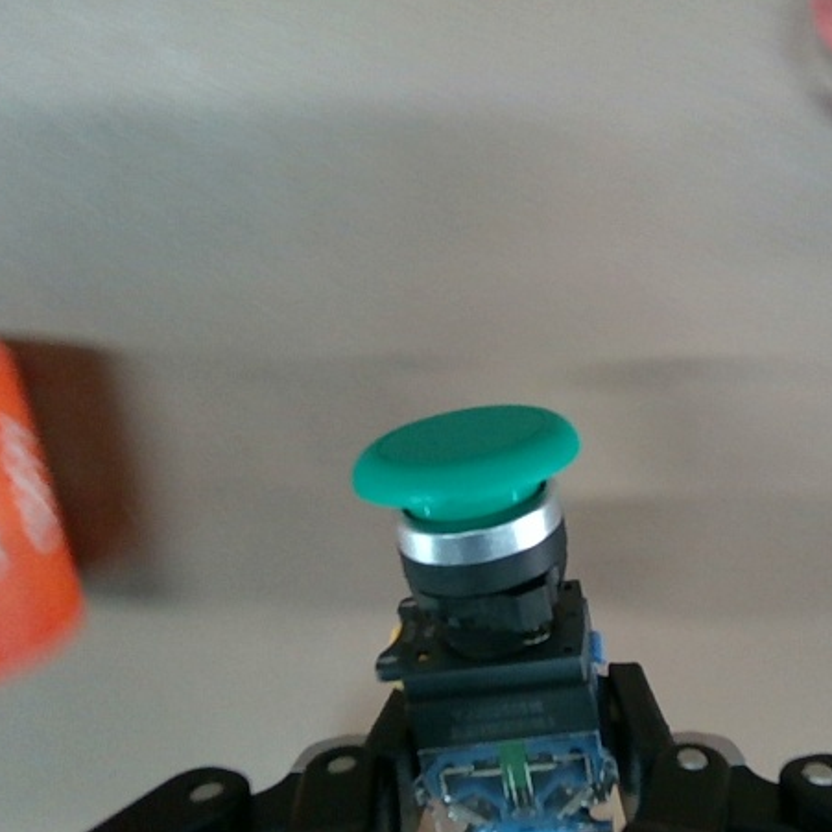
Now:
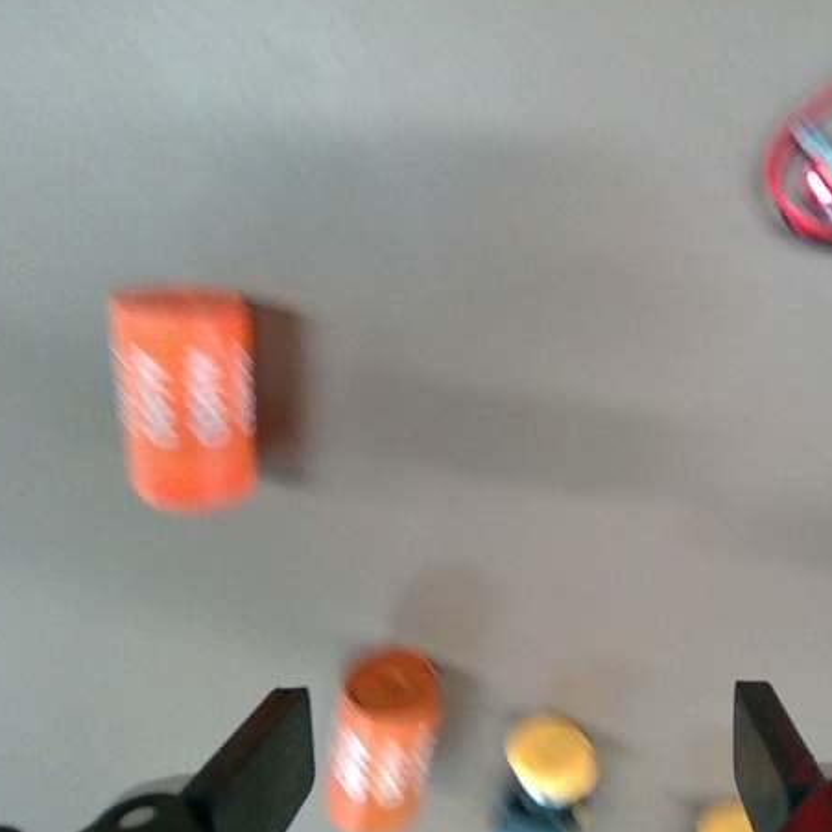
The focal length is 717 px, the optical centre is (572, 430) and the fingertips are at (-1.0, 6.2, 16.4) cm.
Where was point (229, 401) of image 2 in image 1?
out of view
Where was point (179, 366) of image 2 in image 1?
out of view
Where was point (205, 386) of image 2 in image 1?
out of view
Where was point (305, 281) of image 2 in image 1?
[98, 298]
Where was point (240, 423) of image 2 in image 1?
[29, 535]
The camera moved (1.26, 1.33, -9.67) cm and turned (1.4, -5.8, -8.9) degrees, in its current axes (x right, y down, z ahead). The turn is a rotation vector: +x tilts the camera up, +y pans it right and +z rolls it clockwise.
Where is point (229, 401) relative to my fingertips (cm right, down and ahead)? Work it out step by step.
Same point in image 1: out of view, so can't triangulate
Depth: about 28.2 cm
Right of the camera = (x - centre x) * depth / focal length = (229 - 572) * 28.2 / 717 = -13.5 cm
Down from the camera = (y - centre y) * depth / focal length = (401 - 430) * 28.2 / 717 = -1.1 cm
From the fingertips = (right, down, depth) - fingertips = (-13.5, -1.1, 28.2) - (-1.0, 6.2, 16.4) = (-12.5, -7.3, 11.8) cm
Between the fingers? no
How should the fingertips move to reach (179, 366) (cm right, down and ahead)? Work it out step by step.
Same point in image 1: out of view, so can't triangulate
Depth: about 26.5 cm
Right of the camera = (x - centre x) * depth / focal length = (179 - 572) * 26.5 / 717 = -14.5 cm
Down from the camera = (y - centre y) * depth / focal length = (366 - 430) * 26.5 / 717 = -2.4 cm
From the fingertips = (right, down, depth) - fingertips = (-14.5, -2.4, 26.5) - (-1.0, 6.2, 16.4) = (-13.5, -8.6, 10.1) cm
Between the fingers? no
